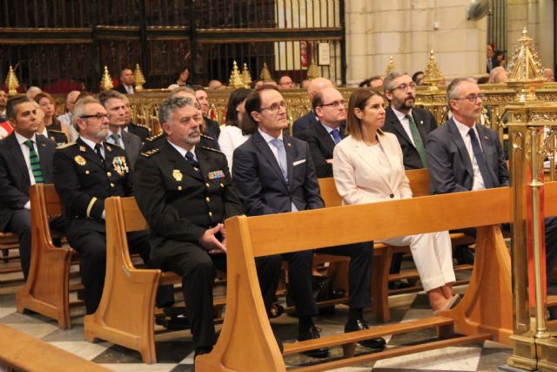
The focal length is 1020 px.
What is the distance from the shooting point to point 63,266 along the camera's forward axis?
600 centimetres

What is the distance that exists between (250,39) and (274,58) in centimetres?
88

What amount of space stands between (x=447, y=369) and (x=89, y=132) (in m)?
2.70

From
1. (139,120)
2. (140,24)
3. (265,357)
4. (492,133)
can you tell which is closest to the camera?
(265,357)

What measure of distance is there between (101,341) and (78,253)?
0.60 meters

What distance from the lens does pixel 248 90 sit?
7.68m

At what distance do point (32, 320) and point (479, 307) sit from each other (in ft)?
8.96

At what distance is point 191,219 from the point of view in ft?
18.0

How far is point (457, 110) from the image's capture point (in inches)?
255

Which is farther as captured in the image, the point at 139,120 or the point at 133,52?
the point at 133,52

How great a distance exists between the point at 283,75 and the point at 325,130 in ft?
26.8

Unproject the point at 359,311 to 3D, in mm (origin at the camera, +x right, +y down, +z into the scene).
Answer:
(432, 666, 5414)

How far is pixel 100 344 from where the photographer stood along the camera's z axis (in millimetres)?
5613

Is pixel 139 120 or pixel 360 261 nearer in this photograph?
pixel 360 261

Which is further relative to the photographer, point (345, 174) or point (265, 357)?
point (345, 174)

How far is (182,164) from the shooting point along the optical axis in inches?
218

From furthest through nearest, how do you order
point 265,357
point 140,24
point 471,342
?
point 140,24
point 471,342
point 265,357

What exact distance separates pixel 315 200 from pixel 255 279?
1.61 m

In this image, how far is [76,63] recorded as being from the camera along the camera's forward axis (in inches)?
504

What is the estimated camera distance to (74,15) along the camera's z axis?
13258 mm

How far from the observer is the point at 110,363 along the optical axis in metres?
5.23

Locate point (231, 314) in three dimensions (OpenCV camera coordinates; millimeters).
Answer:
(-206, 569, 4500)

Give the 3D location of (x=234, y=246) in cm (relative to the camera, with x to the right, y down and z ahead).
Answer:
(-19, 26, 443)
